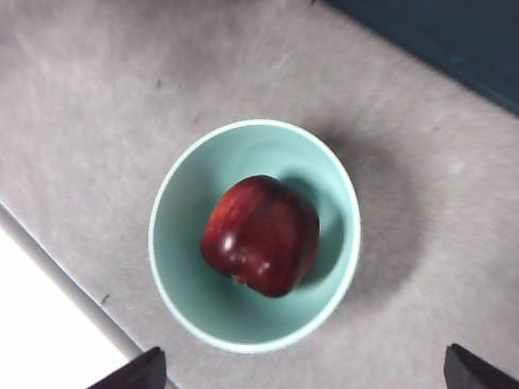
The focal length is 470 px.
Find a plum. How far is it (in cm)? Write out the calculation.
Position in the image: (261, 236)
Edges: (214, 208), (313, 260)
Span in pixels = sqrt((313 - 214)^2 + (260 - 208)^2) = 112 px
Real span ≈ 6.2 cm
Distance = focal length * real span / span in pixels = 470 * 6.2 / 112 = 26.0 cm
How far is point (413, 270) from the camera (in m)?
0.27
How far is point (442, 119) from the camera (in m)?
0.27
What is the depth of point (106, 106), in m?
0.35
